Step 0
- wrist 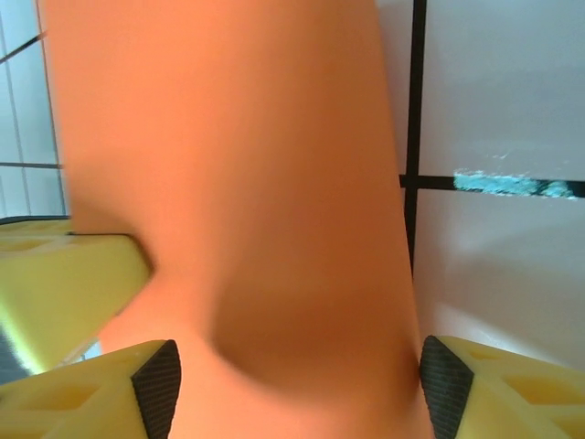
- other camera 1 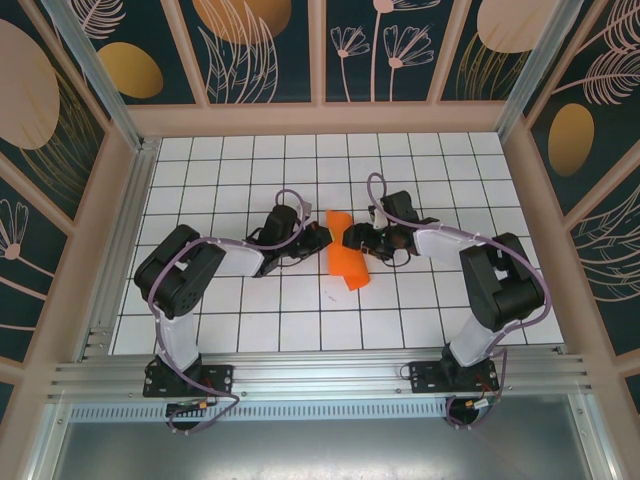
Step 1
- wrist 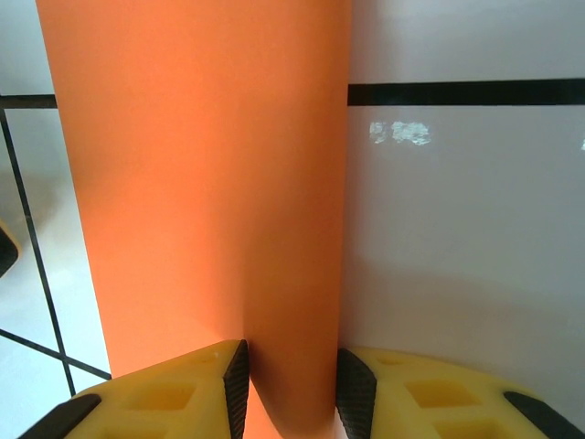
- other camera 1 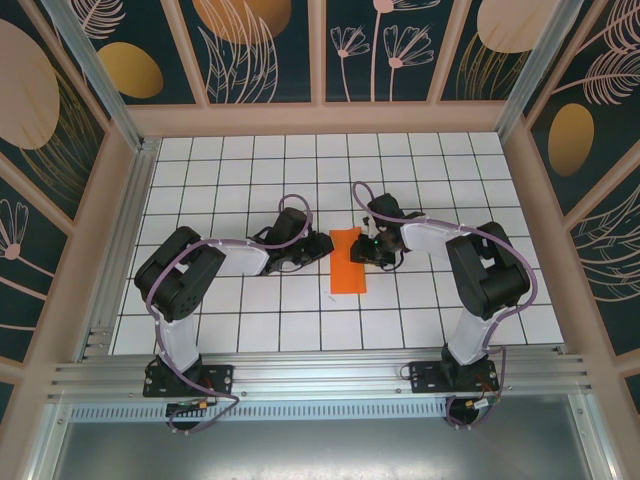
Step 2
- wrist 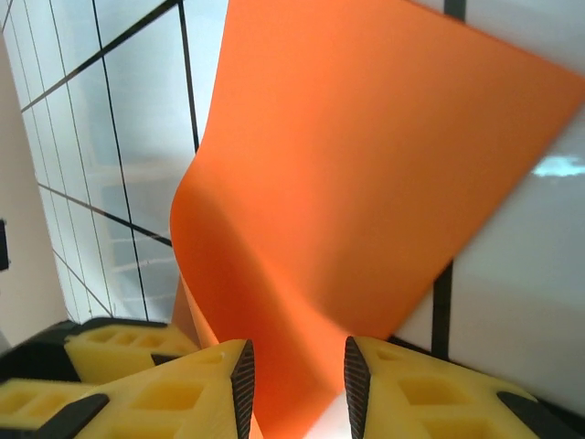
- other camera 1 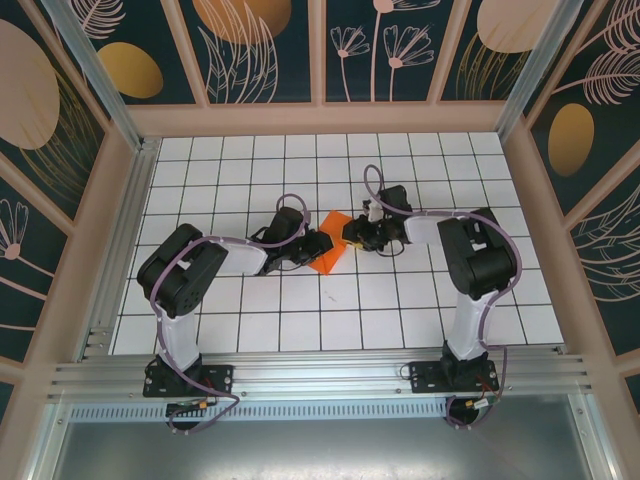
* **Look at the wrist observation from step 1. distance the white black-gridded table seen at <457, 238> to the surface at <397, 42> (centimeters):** 3.7
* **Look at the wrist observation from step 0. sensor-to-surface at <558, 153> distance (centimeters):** 8.6
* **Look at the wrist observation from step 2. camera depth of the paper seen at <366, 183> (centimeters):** 8.3
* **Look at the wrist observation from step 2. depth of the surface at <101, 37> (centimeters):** 19.7
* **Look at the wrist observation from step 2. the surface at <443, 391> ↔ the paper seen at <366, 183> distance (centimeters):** 4.6
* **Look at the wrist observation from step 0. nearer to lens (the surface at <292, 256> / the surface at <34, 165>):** surface at <292, 256>
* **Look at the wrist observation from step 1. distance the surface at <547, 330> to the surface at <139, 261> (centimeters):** 10.1
